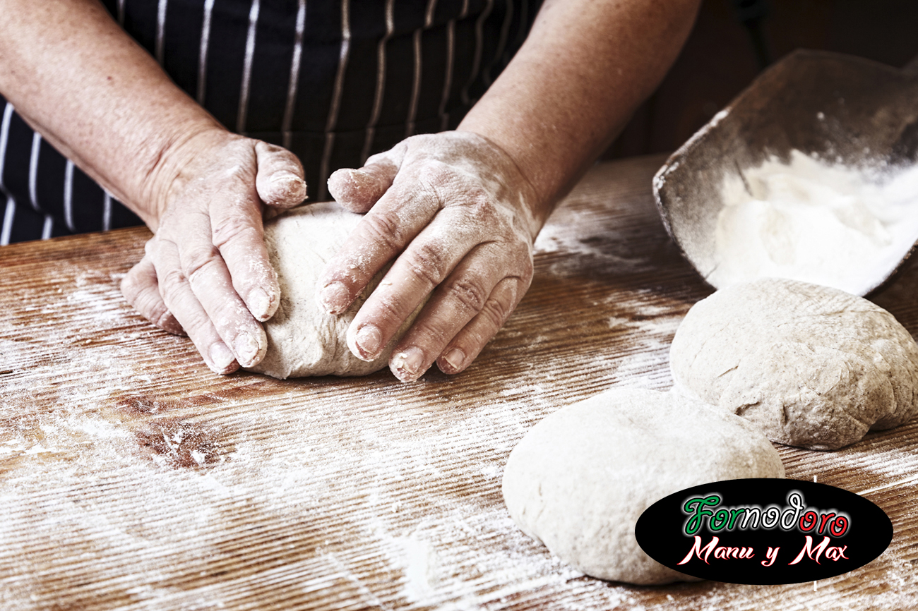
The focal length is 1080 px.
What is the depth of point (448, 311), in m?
0.747
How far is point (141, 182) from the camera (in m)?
0.863
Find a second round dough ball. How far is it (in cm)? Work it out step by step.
Position in the image: (621, 474)
Edges: (511, 516), (753, 427)
Span in the image = √((753 − 511)² + (516 − 427)²) = 258 px
Physical span ≈ 15.0 cm
Depth = focal length × physical span / span in the image = 1080 × 15.0 / 258 = 62.8 cm
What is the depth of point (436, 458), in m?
0.692
